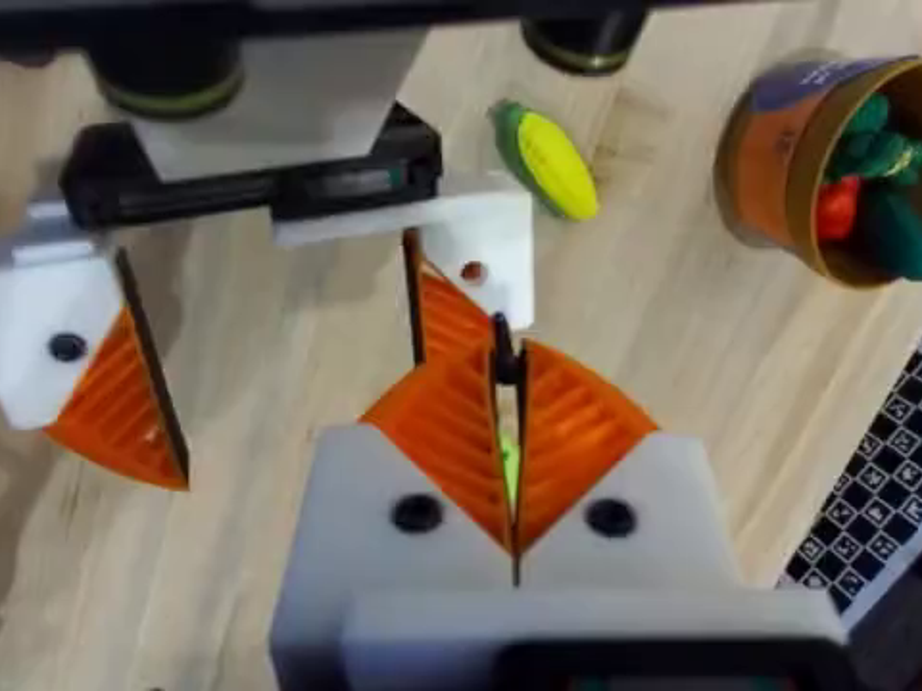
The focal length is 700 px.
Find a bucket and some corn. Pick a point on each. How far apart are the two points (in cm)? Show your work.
Bucket: pixel (773, 133), depth: about 43.1 cm
Corn: pixel (544, 162), depth: about 40.5 cm
Difference across the image: about 14.4 cm
Depth difference = 43.1 - 40.5 = 2.6 cm
Distance = sqrt(difference across the image^2 + depth difference^2) = sqrt(14.4^2 + 2.6^2) = 14.6 cm
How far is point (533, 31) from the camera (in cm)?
10.7
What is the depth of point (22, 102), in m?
0.33
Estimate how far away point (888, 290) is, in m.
0.60
